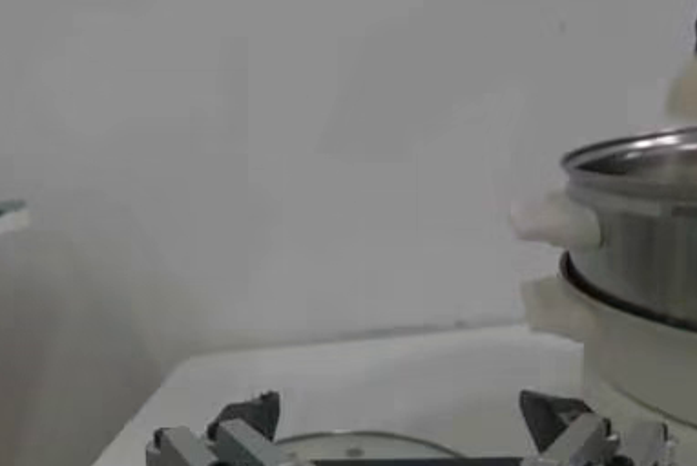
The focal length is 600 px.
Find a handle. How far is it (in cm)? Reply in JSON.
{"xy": [557, 222], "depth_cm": 34.7}
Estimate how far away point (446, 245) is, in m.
0.693
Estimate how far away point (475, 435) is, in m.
0.497
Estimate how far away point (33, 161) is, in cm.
70.8
